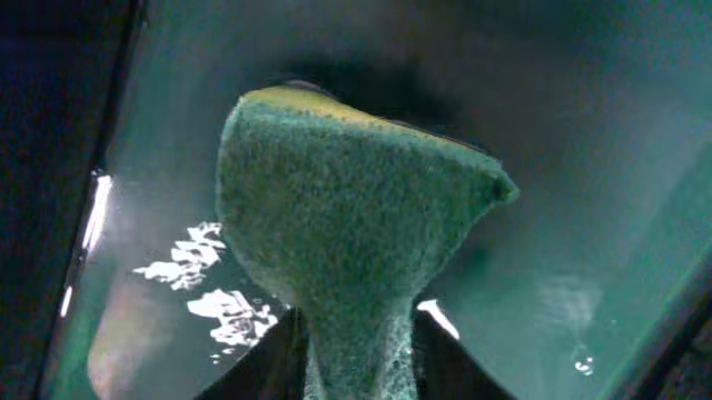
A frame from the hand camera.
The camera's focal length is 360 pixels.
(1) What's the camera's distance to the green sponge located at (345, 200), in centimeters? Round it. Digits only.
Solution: 8
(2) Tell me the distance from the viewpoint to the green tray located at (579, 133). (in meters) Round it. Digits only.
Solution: 0.10
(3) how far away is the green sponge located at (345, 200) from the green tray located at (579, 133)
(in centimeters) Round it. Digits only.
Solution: 7
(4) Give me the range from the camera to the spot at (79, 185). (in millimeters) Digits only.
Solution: 97
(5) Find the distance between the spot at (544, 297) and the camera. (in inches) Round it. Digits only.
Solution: 4
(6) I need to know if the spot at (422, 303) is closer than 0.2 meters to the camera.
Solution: yep
